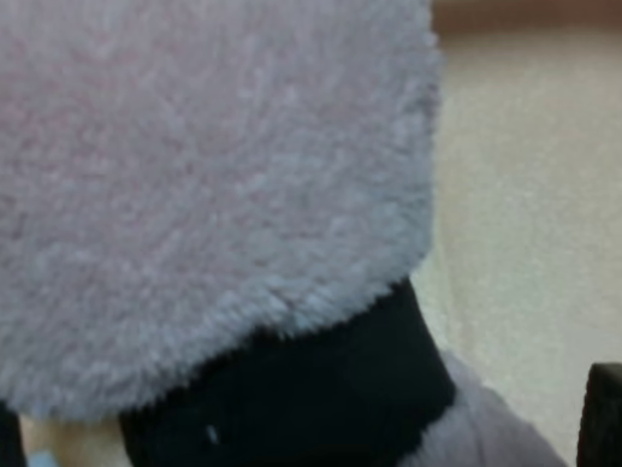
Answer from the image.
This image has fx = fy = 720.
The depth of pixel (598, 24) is 0.158 metres.
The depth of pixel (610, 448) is 0.106 metres.
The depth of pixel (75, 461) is 0.147 metres.
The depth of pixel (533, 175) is 0.158 metres.
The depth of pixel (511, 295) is 0.160 metres.
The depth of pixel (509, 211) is 0.158 metres.
